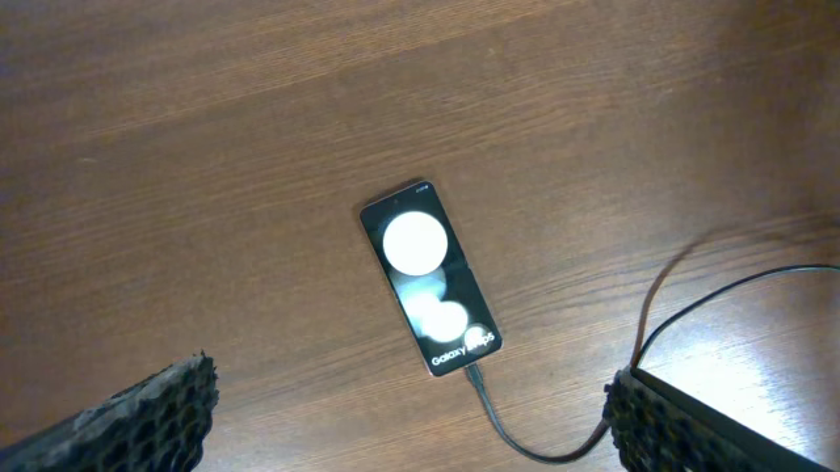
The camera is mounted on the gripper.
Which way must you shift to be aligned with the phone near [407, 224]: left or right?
left

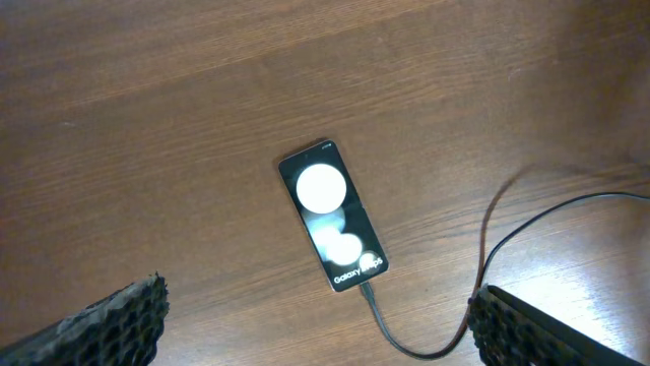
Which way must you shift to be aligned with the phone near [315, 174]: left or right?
left

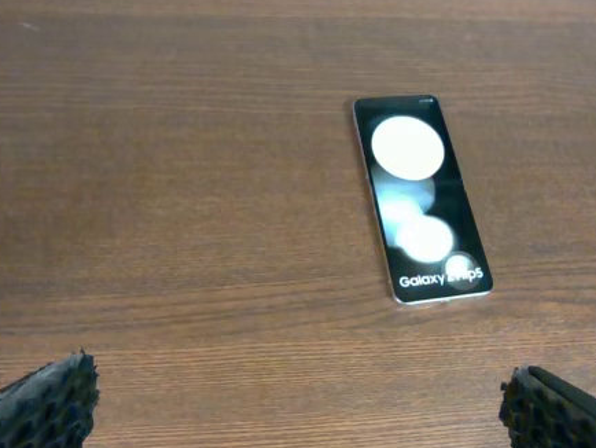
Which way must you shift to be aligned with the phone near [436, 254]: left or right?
right

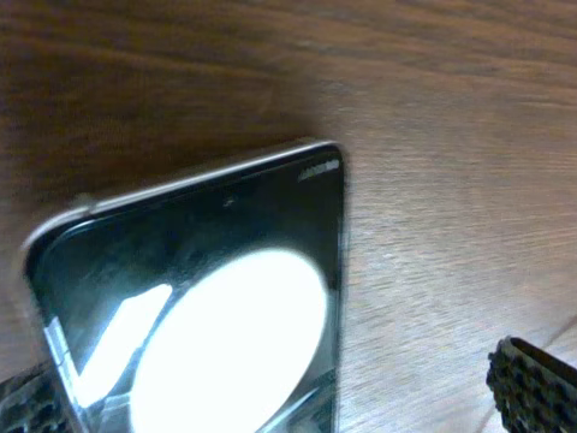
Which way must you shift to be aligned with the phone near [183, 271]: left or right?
left

